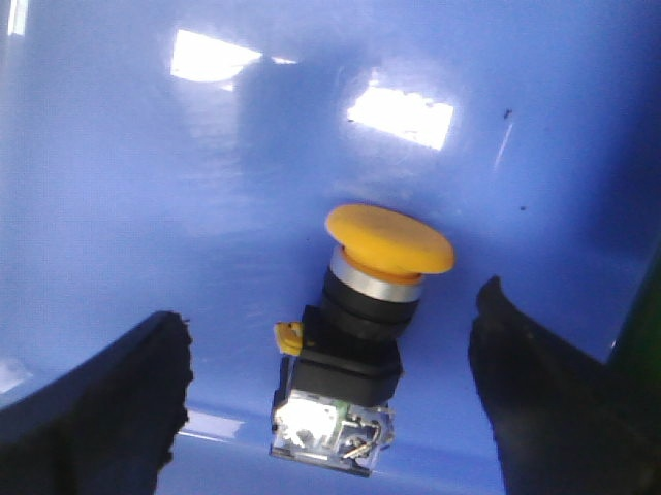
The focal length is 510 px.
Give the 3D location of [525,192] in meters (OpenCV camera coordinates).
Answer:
(0.063, -0.010, 0.165)

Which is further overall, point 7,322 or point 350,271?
point 7,322

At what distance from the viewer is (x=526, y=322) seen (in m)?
0.101

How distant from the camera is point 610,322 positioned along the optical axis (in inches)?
7.00

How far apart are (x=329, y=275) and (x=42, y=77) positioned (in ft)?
0.338

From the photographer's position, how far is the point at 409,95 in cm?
15.6

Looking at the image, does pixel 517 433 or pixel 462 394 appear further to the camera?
pixel 462 394

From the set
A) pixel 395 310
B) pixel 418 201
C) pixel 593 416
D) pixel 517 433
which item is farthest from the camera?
pixel 418 201

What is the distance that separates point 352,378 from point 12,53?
0.445 feet

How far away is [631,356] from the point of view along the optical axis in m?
0.121

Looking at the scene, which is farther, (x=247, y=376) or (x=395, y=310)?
(x=247, y=376)

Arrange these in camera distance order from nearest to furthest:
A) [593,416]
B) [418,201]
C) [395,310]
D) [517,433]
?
[593,416], [517,433], [395,310], [418,201]

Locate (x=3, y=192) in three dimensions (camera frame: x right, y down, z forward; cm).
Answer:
(-10.2, -1.0, 15.9)

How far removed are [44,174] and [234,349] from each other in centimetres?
8.3

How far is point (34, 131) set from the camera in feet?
0.509

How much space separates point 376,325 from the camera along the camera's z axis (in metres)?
0.142

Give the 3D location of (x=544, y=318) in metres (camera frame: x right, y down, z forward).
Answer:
(0.074, 0.033, 0.177)

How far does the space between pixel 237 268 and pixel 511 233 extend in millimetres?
92

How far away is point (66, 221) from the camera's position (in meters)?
0.163

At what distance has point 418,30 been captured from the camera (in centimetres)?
15.2

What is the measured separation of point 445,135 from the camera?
0.523 ft

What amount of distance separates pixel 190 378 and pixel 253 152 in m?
0.072
